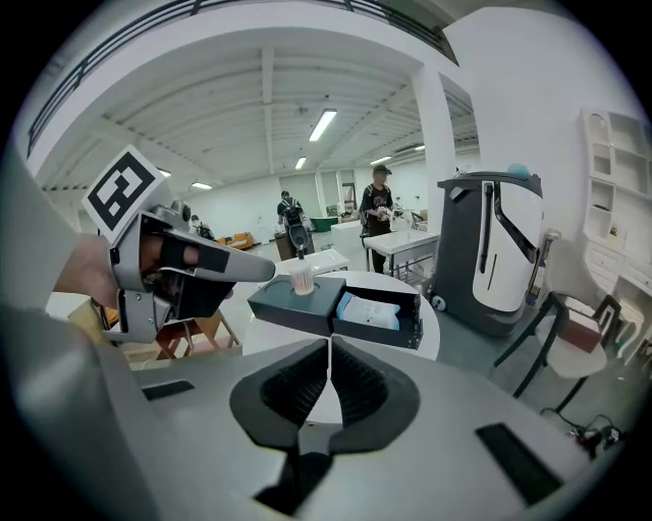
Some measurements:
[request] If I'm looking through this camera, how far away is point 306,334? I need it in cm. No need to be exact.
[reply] 36 centimetres
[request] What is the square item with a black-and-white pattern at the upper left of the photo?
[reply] It is a fiducial marker.
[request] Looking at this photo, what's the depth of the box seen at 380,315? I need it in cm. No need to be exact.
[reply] 32 centimetres
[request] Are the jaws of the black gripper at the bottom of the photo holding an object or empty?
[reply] The jaws of the gripper are empty.
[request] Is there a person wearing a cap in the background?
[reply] Yes, there is.
